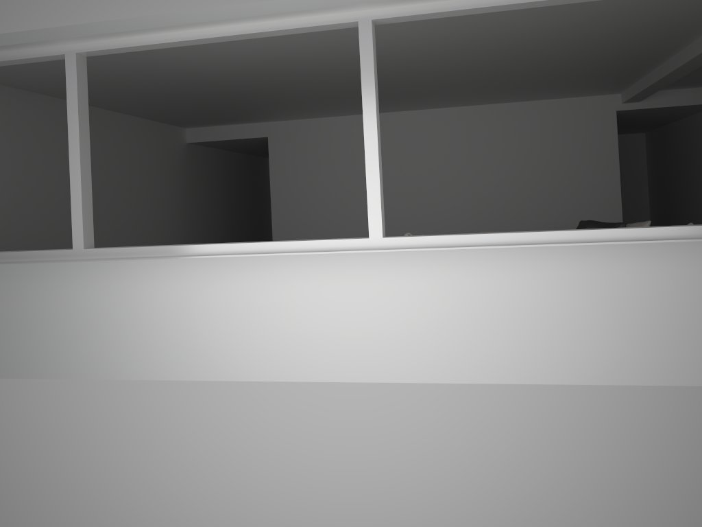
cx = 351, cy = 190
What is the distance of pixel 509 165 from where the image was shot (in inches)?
349

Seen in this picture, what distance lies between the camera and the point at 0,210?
5.95 m

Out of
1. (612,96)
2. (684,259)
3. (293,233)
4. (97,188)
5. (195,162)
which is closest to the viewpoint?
(684,259)

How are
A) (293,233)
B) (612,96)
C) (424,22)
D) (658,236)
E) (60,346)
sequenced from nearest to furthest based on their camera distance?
(658,236) < (60,346) < (424,22) < (612,96) < (293,233)

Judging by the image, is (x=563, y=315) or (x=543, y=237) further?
(x=563, y=315)

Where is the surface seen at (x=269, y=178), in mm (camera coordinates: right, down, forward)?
(-1871, -279, 13785)

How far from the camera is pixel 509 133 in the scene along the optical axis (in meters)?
8.87

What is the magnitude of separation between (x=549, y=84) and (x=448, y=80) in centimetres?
145

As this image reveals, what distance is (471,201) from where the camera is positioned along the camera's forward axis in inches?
353

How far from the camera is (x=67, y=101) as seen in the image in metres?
3.93

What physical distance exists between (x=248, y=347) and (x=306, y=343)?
1.30ft

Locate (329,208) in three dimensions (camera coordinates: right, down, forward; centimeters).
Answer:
(-34, 27, 941)

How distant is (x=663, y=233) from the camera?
10.5ft

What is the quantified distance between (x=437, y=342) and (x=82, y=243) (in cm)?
235

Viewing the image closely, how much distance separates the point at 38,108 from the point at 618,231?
19.6 feet

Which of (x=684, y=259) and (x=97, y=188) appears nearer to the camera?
(x=684, y=259)

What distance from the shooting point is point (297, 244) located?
3601 mm

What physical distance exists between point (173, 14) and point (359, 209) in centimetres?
557

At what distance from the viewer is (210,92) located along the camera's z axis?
697cm

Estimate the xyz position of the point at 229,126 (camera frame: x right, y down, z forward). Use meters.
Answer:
(-1.97, -1.04, 9.76)

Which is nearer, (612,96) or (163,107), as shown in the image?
(163,107)

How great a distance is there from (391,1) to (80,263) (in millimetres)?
2785

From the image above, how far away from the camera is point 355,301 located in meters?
3.85
